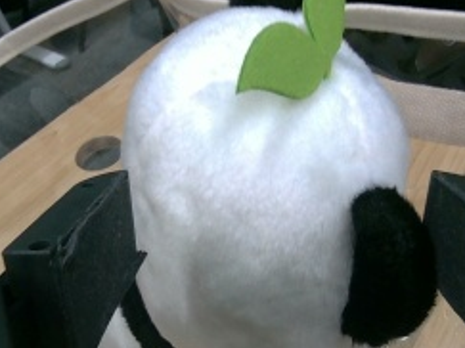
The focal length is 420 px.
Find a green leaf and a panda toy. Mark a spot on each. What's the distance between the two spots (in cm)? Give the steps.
Green leaf: pixel (284, 67), depth ≈ 9.9 cm
Panda toy: pixel (287, 274), depth ≈ 10.2 cm
Gap in the image plane ≈ 5.0 cm
Depth gap = 10.2 - 9.9 = 0.3 cm
Total distance = sqrt(gap in the image plane^2 + depth gap^2) = sqrt(5.0^2 + 0.3^2) = 5.0 cm
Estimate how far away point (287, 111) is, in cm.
10.3
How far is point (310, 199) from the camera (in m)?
0.099
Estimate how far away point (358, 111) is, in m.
0.108
